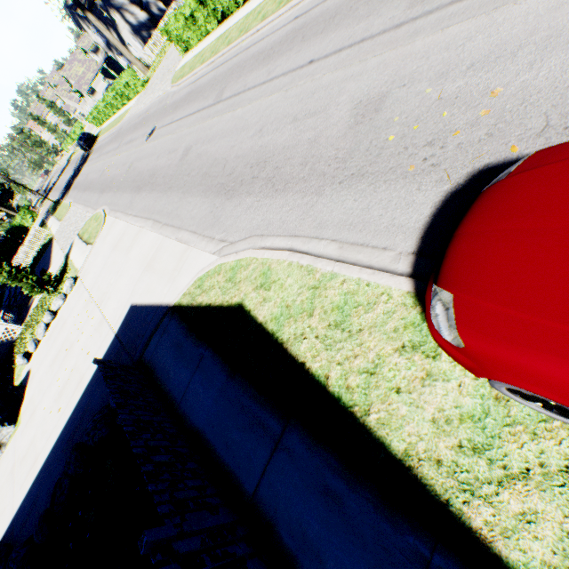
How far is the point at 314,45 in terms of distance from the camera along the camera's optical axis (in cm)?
760

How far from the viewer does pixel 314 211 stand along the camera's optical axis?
4973mm

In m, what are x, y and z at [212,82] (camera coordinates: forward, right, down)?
(12.72, -3.24, -9.04)

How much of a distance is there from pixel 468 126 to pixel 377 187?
1.30 meters

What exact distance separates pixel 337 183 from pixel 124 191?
46.2 ft

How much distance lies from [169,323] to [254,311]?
265cm

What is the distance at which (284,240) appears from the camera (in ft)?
16.9

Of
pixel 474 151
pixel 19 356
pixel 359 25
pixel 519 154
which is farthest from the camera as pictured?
pixel 19 356

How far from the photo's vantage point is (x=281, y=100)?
748 cm

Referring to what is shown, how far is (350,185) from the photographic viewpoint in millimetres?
4656

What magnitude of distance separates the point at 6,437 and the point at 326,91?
50.6ft

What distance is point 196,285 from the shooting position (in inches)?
245

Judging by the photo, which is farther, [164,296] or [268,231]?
[164,296]

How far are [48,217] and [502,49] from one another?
1813 inches

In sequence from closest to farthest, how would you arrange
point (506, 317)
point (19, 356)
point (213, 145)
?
point (506, 317) < point (213, 145) < point (19, 356)

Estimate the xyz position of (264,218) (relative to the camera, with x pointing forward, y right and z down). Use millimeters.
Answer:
(5793, -407, -1349)

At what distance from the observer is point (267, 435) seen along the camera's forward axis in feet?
12.0

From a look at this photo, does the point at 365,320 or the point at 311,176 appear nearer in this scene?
the point at 365,320

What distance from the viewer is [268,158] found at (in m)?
6.68

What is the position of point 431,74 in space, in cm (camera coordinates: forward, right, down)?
(450, 233, -333)

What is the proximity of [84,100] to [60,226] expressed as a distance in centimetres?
4971

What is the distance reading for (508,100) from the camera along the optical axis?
3514mm

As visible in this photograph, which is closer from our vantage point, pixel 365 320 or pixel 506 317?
pixel 506 317
